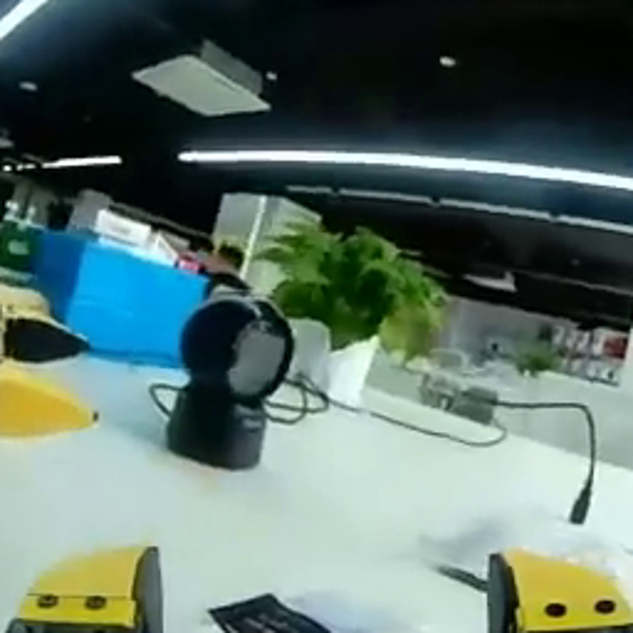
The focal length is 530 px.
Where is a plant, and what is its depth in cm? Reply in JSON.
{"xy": [352, 283], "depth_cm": 88.1}
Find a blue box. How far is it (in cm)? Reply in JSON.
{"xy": [127, 302], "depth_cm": 66.1}
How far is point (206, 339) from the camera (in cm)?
39.5
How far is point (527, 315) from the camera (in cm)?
528.3
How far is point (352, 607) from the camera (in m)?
0.233
